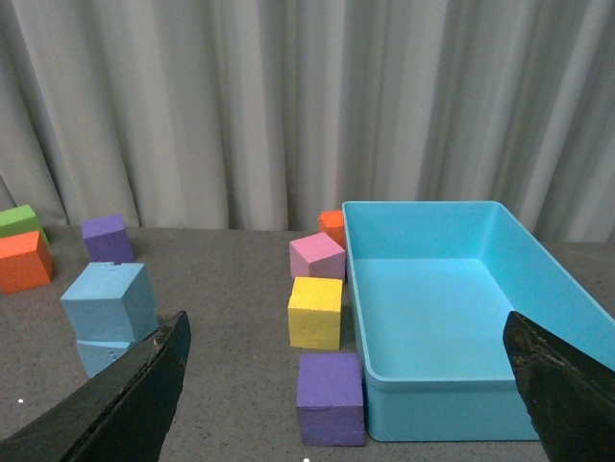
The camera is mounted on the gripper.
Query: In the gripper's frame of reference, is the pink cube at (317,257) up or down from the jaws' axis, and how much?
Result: Shift 21.7cm down.
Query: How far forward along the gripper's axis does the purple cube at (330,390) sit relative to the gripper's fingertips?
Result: Close to 15.1cm.
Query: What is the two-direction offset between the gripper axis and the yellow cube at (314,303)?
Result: Move 0.1cm left and 21.5cm down.
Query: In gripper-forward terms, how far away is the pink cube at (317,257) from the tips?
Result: That'd be 36.1cm.
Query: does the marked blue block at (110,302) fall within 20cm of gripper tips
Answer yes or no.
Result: no
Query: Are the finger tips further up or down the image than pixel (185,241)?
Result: In the image, the finger tips appear further down.
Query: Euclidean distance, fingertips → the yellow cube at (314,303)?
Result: About 33.9cm.
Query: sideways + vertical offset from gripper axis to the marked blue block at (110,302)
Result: You'd move 20.3cm left and 17.5cm down.
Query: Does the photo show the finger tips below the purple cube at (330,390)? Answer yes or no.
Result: No.
